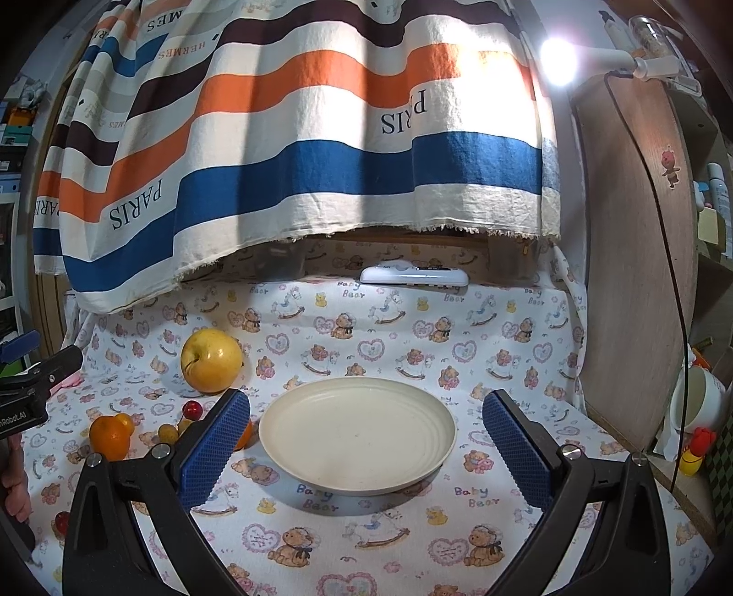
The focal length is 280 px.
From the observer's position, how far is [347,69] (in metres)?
0.269

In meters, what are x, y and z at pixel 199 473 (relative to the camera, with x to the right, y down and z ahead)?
(-0.049, 0.048, 0.061)

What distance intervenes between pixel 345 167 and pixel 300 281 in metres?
0.166

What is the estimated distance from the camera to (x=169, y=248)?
0.315 meters

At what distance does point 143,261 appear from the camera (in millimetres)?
316

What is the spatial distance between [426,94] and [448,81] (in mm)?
34

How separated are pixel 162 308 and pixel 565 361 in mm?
654

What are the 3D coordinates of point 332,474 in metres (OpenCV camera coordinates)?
(-0.030, 0.145, 0.215)

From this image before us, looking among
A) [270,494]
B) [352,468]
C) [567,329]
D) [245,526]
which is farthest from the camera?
[567,329]

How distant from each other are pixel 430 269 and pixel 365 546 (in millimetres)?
312

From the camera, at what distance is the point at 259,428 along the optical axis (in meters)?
0.237

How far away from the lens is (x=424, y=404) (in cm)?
31.2

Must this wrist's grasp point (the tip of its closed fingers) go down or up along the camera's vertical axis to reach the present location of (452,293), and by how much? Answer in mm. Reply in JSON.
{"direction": "up", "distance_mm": 57}

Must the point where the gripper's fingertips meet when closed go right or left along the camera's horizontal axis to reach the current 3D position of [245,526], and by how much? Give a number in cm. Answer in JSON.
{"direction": "left", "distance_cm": 9.2}

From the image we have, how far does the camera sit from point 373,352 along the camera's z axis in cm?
38.3

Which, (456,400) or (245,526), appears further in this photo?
(456,400)

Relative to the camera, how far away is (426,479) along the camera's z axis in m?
0.212

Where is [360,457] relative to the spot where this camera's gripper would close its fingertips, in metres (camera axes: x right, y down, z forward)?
(-0.007, 0.103, 0.111)

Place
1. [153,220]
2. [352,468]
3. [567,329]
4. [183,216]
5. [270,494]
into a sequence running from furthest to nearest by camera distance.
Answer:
[567,329], [153,220], [183,216], [352,468], [270,494]

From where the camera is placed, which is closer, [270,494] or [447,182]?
[270,494]

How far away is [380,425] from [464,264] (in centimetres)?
30.9

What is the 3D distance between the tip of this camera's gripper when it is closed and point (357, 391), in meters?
0.230

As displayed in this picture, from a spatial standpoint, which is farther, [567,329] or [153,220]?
[567,329]

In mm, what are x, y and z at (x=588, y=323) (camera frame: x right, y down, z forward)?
(332, 22, 326)

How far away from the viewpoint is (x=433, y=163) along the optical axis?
11.39 inches

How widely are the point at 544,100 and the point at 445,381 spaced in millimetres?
417

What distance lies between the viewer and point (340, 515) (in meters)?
0.173
